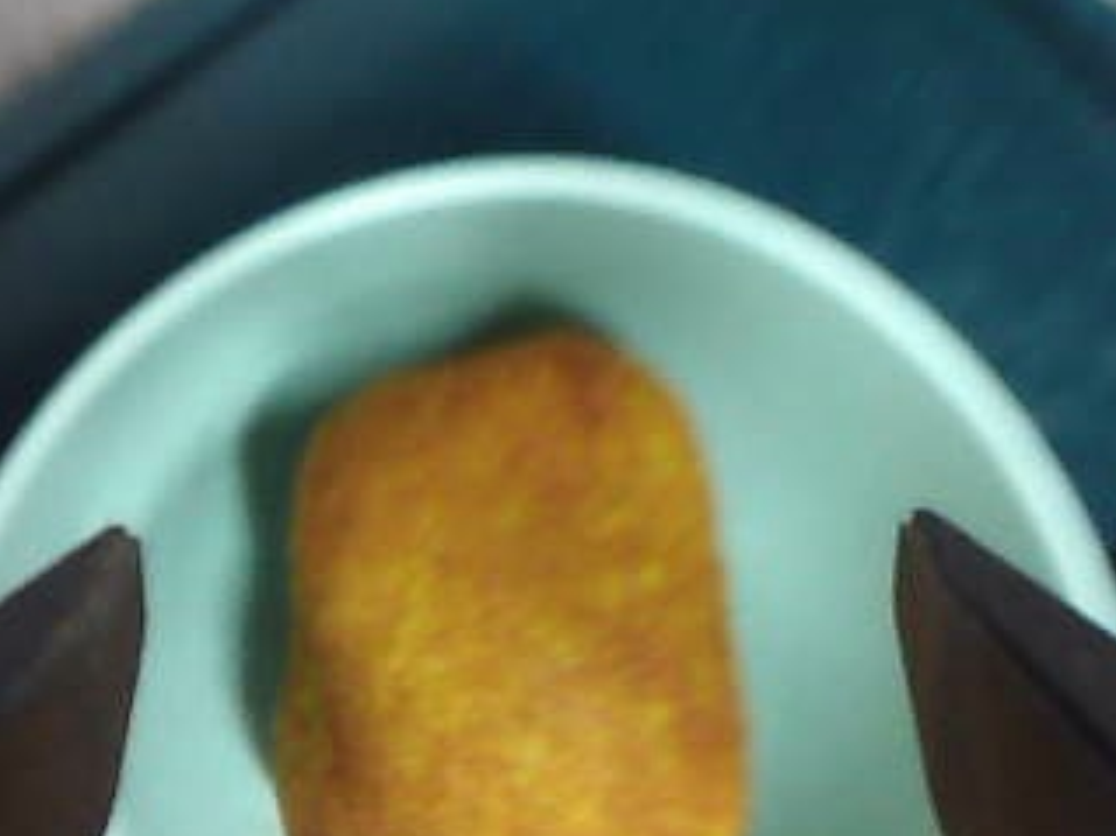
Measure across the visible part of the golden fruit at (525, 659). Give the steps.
Actual span: about 5.1 cm
Opposite edges: (281, 694), (728, 630)
Span in the image = sqrt((728 - 281)^2 + (694 - 630)^2) = 452 px
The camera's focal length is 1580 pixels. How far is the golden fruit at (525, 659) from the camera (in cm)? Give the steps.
Depth = focal length * actual span / span in the image = 1580 * 5.1 / 452 = 17.8 cm
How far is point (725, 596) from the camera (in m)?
0.184
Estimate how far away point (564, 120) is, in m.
0.237
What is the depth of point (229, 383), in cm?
18.7
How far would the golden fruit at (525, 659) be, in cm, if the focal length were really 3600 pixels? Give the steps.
Depth = focal length * actual span / span in the image = 3600 * 5.1 / 452 = 40.6 cm
